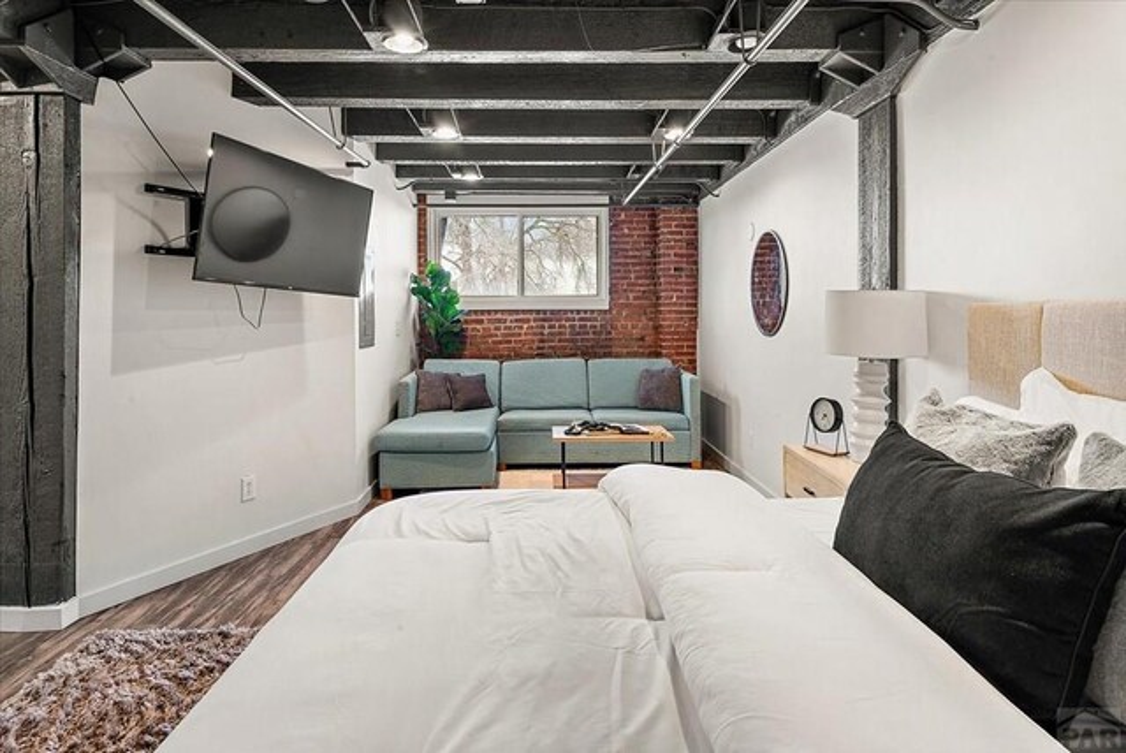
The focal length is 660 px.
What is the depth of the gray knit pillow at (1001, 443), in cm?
145.3
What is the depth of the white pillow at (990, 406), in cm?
187.2
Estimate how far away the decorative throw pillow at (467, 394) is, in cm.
556.2
